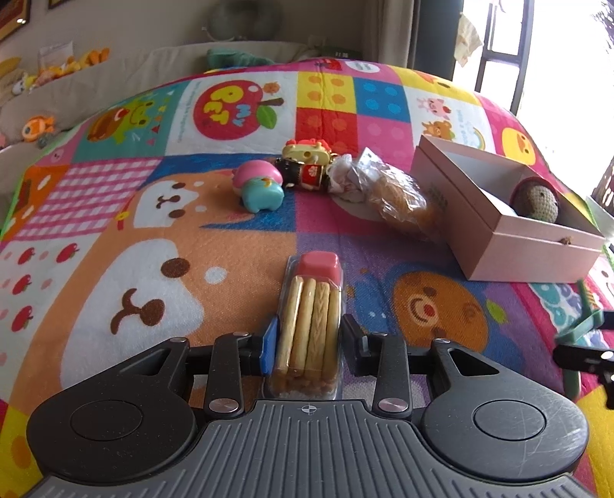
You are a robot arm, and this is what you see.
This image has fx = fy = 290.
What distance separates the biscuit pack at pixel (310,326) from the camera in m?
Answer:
0.138 m from the camera.
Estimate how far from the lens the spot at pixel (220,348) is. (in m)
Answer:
0.088 m from the camera.
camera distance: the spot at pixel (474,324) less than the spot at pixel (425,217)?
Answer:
yes
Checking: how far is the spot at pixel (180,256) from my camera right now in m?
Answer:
Roughly 0.211 m from the viewpoint.
